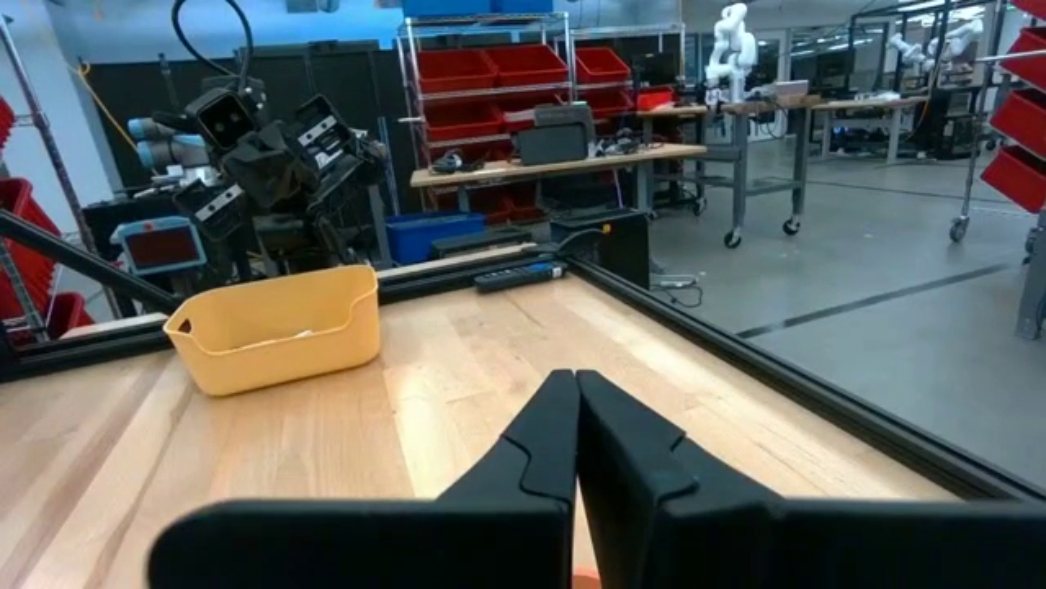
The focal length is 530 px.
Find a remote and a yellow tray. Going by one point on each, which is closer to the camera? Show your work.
Remote: pixel (546, 270), depth ~ 76.2 cm
Yellow tray: pixel (314, 341), depth ~ 52.5 cm
Comparison: 52.5 < 76.2
Closer to the camera: yellow tray
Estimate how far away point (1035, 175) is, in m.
2.862
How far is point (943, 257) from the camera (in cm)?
311.7
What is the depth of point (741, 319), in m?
2.614
